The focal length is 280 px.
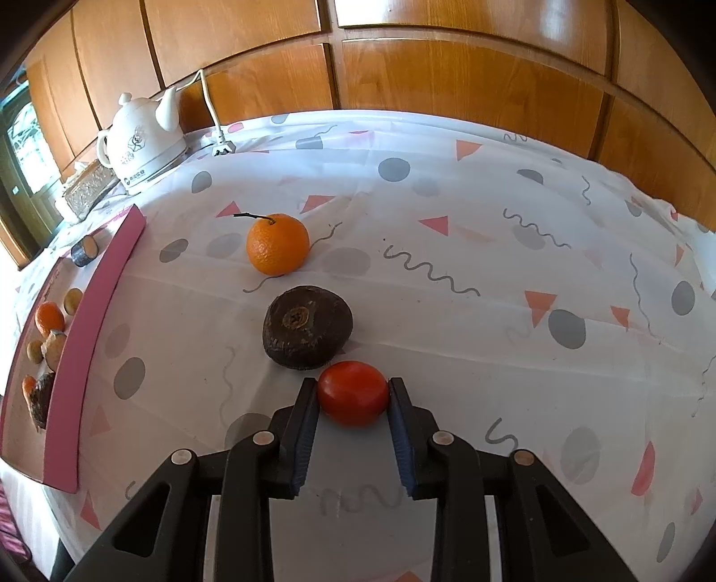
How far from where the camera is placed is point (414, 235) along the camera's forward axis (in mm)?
187

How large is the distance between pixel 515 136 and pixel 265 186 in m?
0.318

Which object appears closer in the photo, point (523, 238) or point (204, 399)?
point (204, 399)

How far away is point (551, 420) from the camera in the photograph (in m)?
0.103

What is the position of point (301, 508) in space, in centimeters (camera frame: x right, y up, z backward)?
(-2.1, -8.2, -9.3)

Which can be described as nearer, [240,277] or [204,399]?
[204,399]

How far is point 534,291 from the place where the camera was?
0.150 metres

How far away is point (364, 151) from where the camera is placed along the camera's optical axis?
0.240m

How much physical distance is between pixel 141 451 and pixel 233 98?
1.666ft

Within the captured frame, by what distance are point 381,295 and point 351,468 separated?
0.313 feet

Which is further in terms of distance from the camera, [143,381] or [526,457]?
[143,381]

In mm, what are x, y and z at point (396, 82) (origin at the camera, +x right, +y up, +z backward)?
(59, 306, -269)

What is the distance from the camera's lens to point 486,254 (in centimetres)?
17.2

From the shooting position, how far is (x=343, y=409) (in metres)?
0.103

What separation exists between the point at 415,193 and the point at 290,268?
0.429 ft

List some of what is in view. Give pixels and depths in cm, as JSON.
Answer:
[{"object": "dark round fruit", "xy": [307, 334], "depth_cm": 12.2}, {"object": "tomato", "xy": [353, 393], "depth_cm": 10.4}, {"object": "cloth", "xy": [492, 223], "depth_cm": 19.2}]

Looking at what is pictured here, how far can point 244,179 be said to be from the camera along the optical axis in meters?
0.255

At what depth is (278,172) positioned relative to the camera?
25.3 cm
